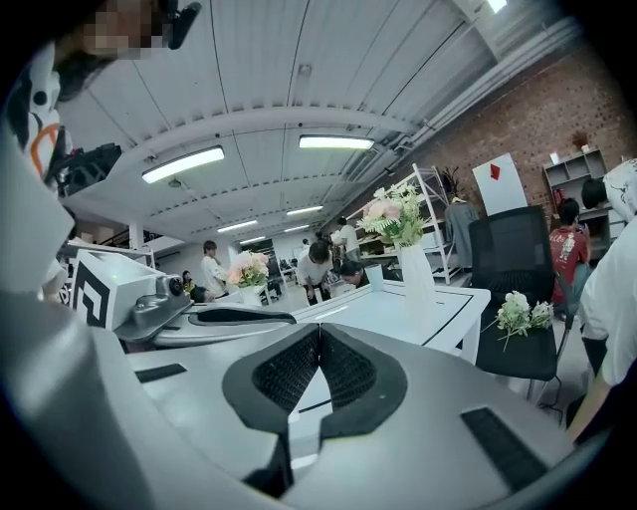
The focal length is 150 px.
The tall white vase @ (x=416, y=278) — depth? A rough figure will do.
The estimated depth of the tall white vase @ (x=416, y=278) from the camera is 30 cm.
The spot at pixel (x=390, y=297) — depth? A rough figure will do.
The estimated depth of the spot at pixel (x=390, y=297) from the camera is 57 cm.
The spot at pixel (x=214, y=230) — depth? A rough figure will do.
The estimated depth of the spot at pixel (x=214, y=230) from the camera is 432 cm.
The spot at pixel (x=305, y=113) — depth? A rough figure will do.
The estimated depth of the spot at pixel (x=305, y=113) from the camera is 149 cm.
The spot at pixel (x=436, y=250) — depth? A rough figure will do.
The estimated depth of the spot at pixel (x=436, y=250) from the camera is 197 cm.
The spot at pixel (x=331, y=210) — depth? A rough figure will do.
The estimated depth of the spot at pixel (x=331, y=210) from the camera is 499 cm.
